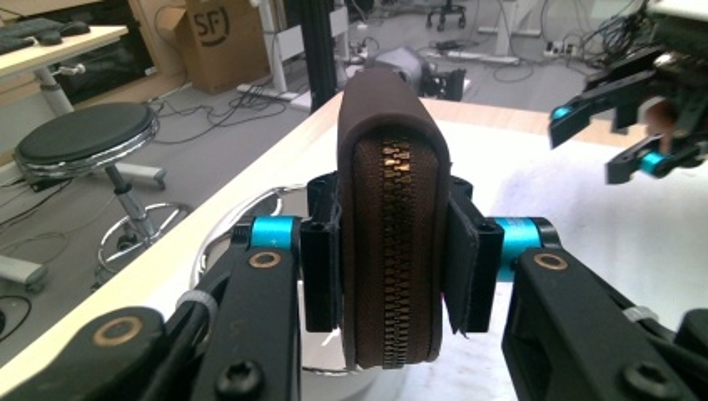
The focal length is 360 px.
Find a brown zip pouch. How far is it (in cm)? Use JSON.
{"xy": [391, 147], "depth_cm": 8.5}
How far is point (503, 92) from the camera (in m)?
2.33
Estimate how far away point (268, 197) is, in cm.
23.2
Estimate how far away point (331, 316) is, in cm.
8.9
